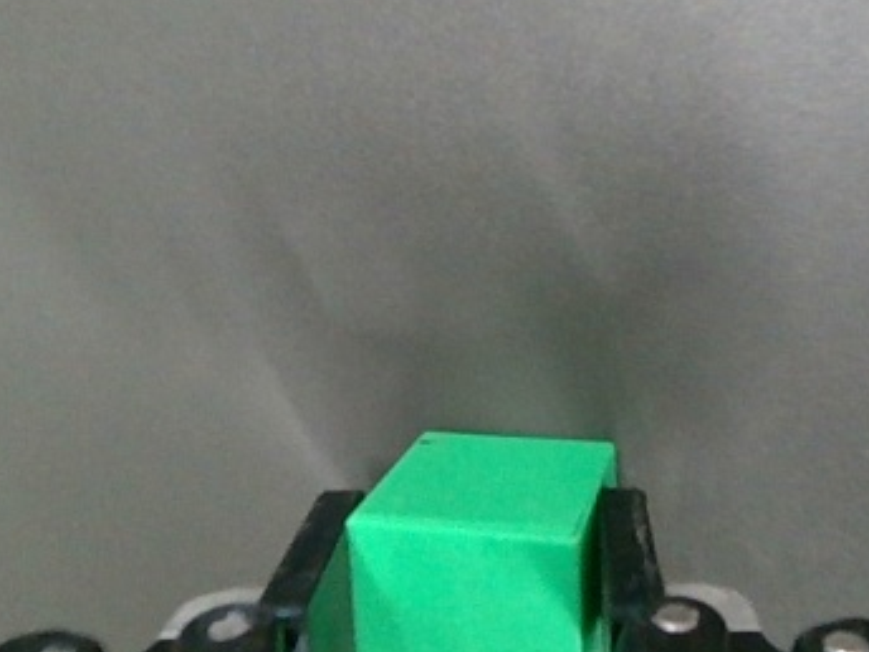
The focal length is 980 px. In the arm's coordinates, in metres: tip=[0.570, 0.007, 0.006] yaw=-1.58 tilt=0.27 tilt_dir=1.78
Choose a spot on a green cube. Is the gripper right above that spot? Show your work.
Green cube: at (481, 595)
Where the gripper would land: (482, 588)
Gap right in the picture: about 0.009 m
Gap up in the picture: about 0.014 m
Picture right, in the arm's axes = (cos(yaw), sin(yaw)) = (cos(-1.58), sin(-1.58)) = (-0.009, -1.000)
Picture up, in the arm's axes = (-sin(yaw), cos(yaw)) = (1.000, -0.009)
Move = gap right * picture right + gap up * picture up = 0.009 * (-0.009, -1.000) + 0.014 * (1.000, -0.009) = (0.014, -0.009) m
New position = tip + move = (0.570, 0.007) + (0.014, -0.009) = (0.584, -0.002) m
Distance to move = sqrt(0.014^2 + (-0.009)^2) = 0.017 m
Lined up (within 0.02 m)? 0.017 < 0.02, so yes
